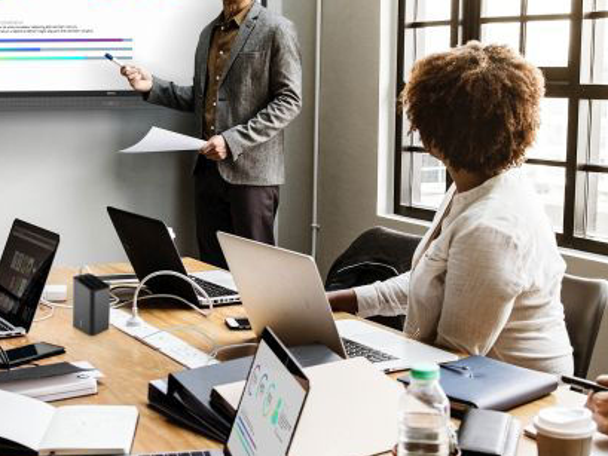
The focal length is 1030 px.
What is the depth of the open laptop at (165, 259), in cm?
288.3
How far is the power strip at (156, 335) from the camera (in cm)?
241.2
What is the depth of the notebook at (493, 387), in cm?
191.2
